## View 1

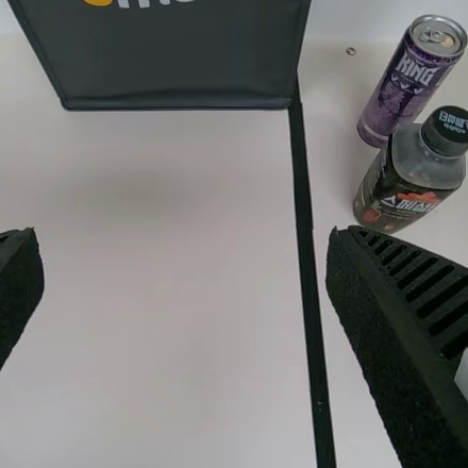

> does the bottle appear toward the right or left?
right
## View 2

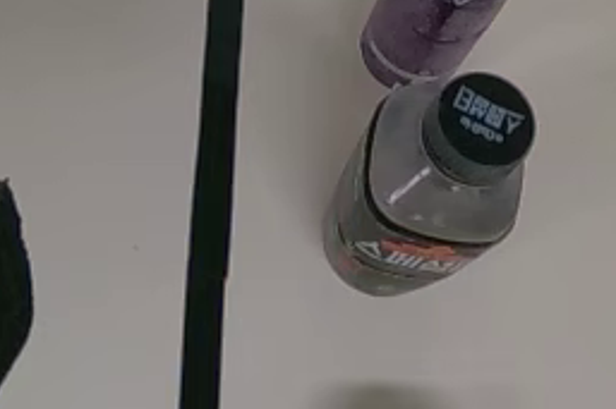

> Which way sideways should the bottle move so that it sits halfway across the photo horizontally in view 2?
left
